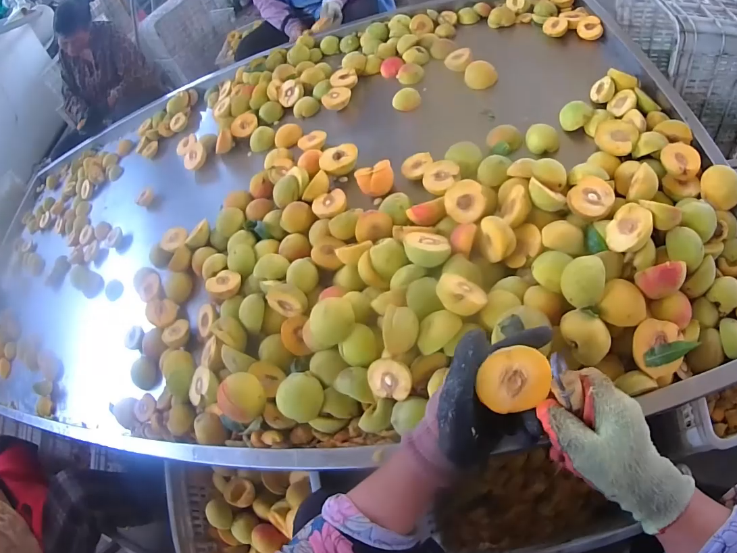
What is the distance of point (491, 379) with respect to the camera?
33.8cm

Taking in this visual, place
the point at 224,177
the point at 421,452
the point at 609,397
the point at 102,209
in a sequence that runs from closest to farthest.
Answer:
1. the point at 609,397
2. the point at 421,452
3. the point at 224,177
4. the point at 102,209

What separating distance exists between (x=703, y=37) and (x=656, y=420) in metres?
0.77

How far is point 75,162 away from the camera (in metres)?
1.24

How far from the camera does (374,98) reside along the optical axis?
0.86 metres

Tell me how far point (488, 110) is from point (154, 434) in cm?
83.4

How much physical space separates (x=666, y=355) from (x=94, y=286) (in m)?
1.15

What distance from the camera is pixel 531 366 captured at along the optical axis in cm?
32.8

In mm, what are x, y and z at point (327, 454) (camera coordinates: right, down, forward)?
(-56, 213, 465)

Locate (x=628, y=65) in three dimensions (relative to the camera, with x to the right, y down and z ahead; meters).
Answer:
(0.514, -0.423, 0.632)

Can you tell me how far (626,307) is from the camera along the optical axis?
37.9 centimetres

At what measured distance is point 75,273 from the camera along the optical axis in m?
0.95

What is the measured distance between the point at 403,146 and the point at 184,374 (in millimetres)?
551

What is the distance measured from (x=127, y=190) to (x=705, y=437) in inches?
56.49

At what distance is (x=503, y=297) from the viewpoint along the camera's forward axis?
1.511 feet

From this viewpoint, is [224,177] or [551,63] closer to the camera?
[551,63]

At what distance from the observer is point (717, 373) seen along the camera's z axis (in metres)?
0.33

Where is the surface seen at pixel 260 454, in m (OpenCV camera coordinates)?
(-0.143, 0.224, 0.478)

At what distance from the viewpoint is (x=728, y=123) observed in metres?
0.65

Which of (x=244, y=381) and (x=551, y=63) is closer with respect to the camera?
(x=244, y=381)

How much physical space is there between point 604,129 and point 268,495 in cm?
88.3

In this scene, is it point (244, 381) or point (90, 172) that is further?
point (90, 172)

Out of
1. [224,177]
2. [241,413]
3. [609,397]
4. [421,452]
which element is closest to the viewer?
[609,397]
